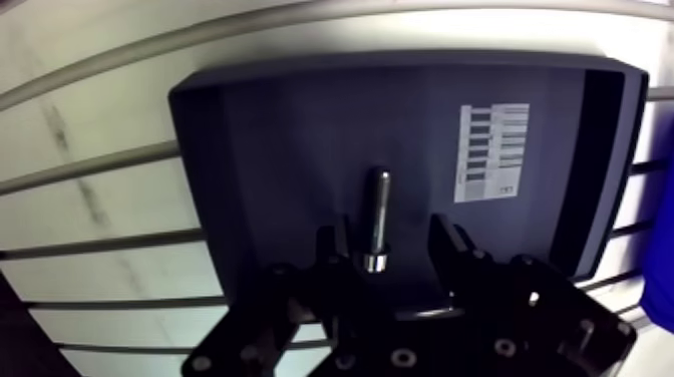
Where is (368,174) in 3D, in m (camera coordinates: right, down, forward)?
(0.021, -0.008, 0.175)

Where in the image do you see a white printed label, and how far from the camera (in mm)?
(490,150), 170 mm

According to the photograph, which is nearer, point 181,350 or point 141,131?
point 141,131

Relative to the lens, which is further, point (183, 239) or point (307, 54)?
point (183, 239)

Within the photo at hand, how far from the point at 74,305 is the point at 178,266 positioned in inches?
4.38

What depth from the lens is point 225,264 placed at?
17.0 cm

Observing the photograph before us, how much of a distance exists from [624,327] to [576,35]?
135 mm

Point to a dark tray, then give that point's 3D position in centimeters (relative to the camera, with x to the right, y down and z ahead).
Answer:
(280, 150), at (-1.9, -1.8, 16.9)

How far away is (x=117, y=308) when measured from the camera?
0.23 metres

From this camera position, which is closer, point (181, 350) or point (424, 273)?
point (424, 273)

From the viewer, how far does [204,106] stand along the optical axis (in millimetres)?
146

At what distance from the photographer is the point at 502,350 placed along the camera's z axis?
0.257 feet

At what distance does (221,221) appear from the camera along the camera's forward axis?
165mm

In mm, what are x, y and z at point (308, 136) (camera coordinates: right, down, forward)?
(-6, -24, 165)

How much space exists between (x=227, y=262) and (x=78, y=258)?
0.12m

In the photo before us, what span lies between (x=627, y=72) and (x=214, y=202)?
0.639 ft

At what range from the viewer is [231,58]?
153mm

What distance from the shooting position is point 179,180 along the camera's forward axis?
18.1 centimetres

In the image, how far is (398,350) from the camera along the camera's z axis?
0.08 m
